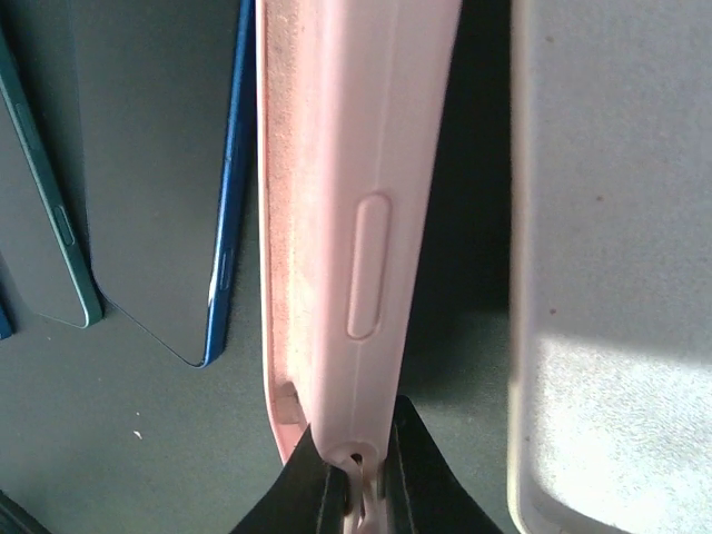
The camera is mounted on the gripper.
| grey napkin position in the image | Grey napkin not visible. |
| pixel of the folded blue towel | No folded blue towel in this image. |
